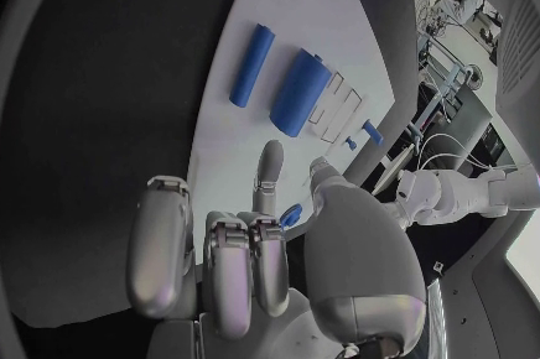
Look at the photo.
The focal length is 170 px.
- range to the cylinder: 5 inches
